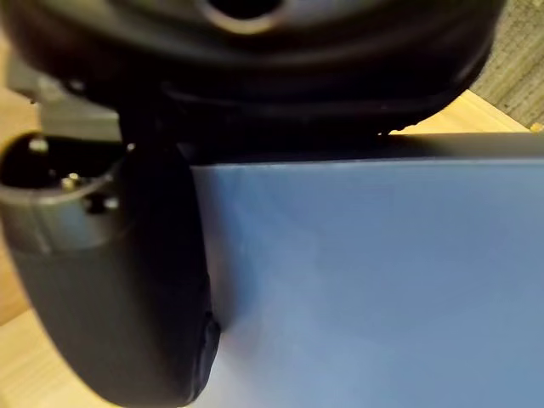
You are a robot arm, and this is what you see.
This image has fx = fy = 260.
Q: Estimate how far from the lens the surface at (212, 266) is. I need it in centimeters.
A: About 6.9 centimeters.
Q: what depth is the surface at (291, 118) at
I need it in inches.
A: Roughly 2.3 inches from the viewpoint.
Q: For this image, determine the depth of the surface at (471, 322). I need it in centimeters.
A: The depth is 6.2 centimeters.
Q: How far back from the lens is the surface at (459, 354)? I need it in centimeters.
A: The surface at (459, 354) sits about 6.5 centimeters away.
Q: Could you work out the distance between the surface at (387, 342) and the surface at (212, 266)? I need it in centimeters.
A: About 5.1 centimeters, straight-line.
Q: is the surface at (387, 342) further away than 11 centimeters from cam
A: no
